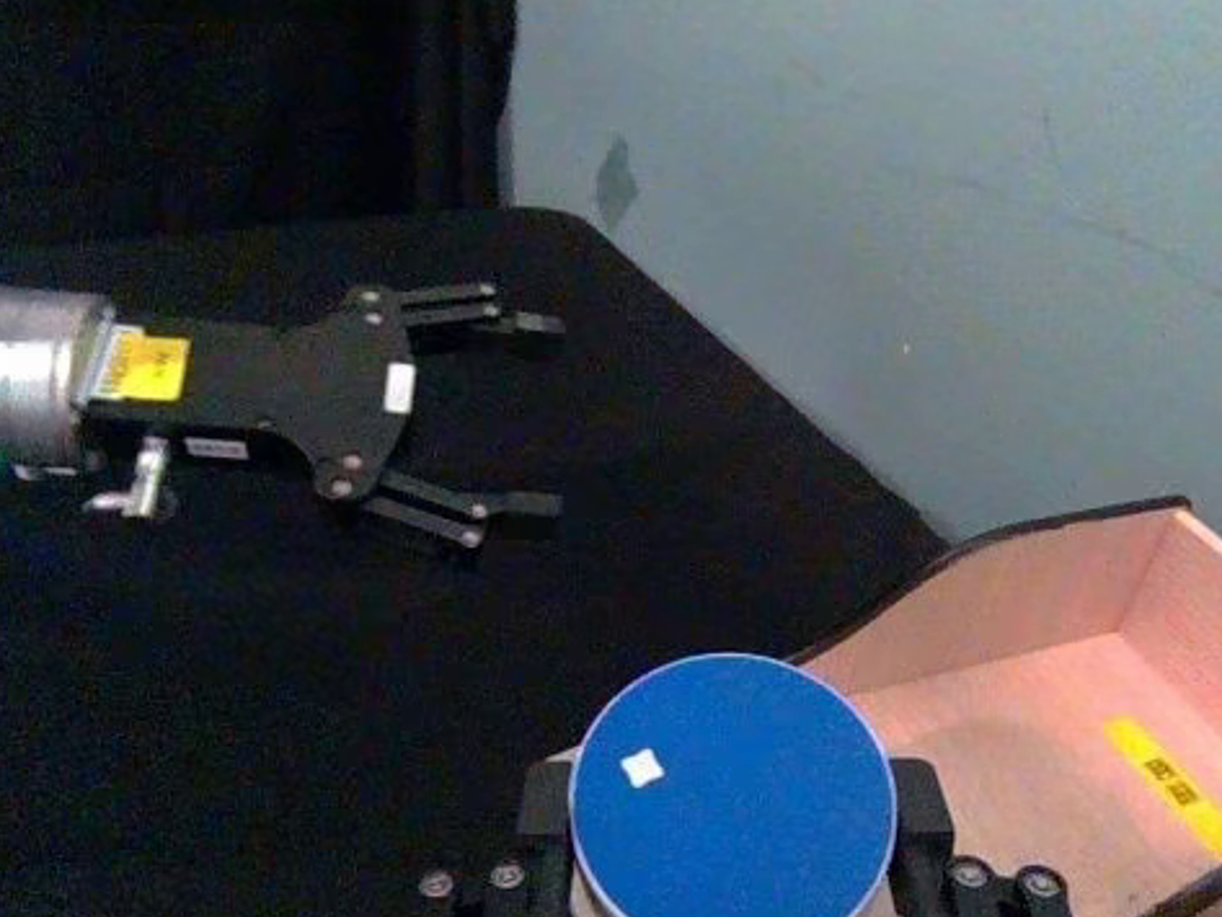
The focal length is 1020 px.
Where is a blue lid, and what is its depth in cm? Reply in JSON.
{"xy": [732, 794], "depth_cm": 14.7}
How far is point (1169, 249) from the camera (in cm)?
39.0
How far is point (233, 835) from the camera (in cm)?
34.6
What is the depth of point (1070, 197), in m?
0.425
